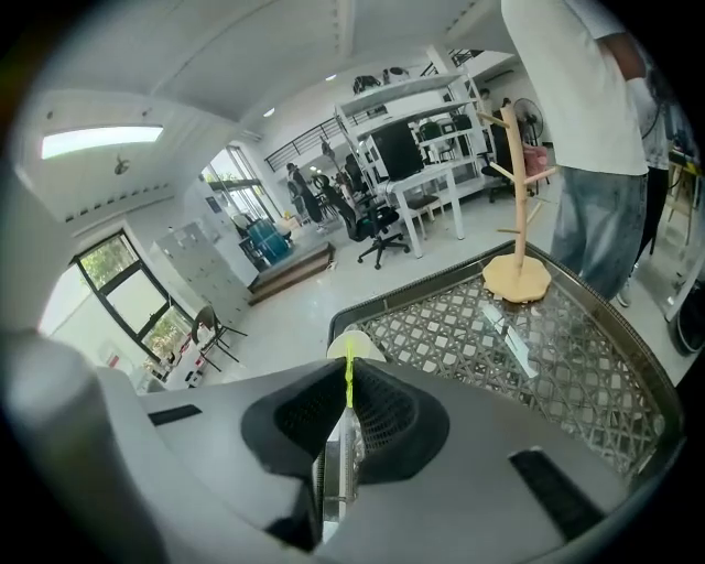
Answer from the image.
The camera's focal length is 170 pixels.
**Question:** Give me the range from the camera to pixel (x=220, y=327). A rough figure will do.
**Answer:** 5 feet

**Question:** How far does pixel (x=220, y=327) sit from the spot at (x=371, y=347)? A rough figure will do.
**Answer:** 7 feet

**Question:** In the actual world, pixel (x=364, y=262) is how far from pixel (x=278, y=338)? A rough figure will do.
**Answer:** 4 feet

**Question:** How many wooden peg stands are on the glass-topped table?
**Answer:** There is one wooden peg stand on the table.

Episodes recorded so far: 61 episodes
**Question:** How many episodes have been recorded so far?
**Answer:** So far, 61 episodes have been recorded.

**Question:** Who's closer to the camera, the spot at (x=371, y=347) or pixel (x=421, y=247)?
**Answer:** the spot at (x=371, y=347)

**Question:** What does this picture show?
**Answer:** A fisheye view from a gripper shows a bright workspace with a wooden peg stand on a lattice-patterned table, a person in a white top and jeans, and desks, chairs and shelves in the background.

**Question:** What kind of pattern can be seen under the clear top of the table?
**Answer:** A woven lattice pattern

